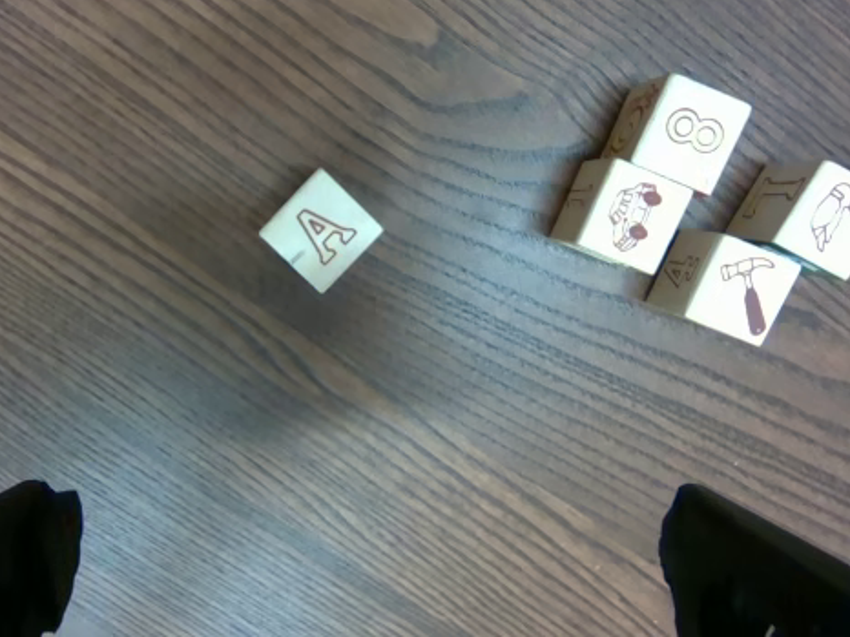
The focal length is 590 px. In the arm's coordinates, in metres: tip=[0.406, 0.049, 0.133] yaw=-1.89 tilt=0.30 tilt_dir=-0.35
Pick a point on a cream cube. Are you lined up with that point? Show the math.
Cream cube: pixel (320, 232)
Going straight down, the gripper lands at: (342, 342)
Error right in the image ≈ -0.008 m
Error up in the image ≈ 0.043 m
Image right, in the arm's axes = (cos(yaw), sin(yaw)) = (cos(-1.89), sin(-1.89)) = (-0.314, -0.949)
Image up, in the arm's axes = (-sin(yaw), cos(yaw)) = (0.949, -0.314)
Move = error right · image right + error up · image up = -0.008 · (-0.314, -0.949) + 0.043 · (0.949, -0.314) = (0.043, -0.006) m
New position = tip + move = (0.406, 0.049) + (0.043, -0.006) = (0.449, 0.043) m
Distance to move = √(0.043² + (-0.006)²) = 0.043 m
Lined up (within 0.02 m)? 0.043 ≥ 0.02, so no
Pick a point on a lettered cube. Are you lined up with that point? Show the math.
Lettered cube: pixel (624, 208)
Going straight down, the gripper lands at: (342, 342)
Error right in the image ≈ 0.091 m
Error up in the image ≈ 0.052 m
Image right, in the arm's axes = (cos(yaw), sin(yaw)) = (cos(-1.89), sin(-1.89)) = (-0.314, -0.949)
Image up, in the arm's axes = (-sin(yaw), cos(yaw)) = (0.949, -0.314)
Move = error right · image right + error up · image up = 0.091 · (-0.314, -0.949) + 0.052 · (0.949, -0.314) = (0.021, -0.103) m
New position = tip + move = (0.406, 0.049) + (0.021, -0.103) = (0.427, -0.054) m
Distance to move = √(0.021² + (-0.103)²) = 0.105 m
Lined up (within 0.02 m)? 0.105 ≥ 0.02, so no
